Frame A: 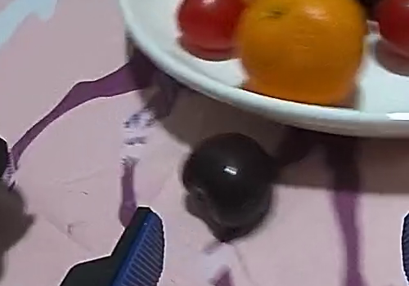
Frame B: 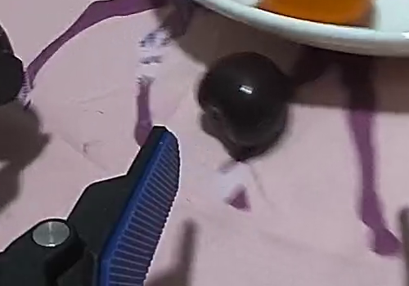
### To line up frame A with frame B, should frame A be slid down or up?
up

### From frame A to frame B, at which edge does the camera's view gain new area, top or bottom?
bottom

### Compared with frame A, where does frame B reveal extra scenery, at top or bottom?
bottom

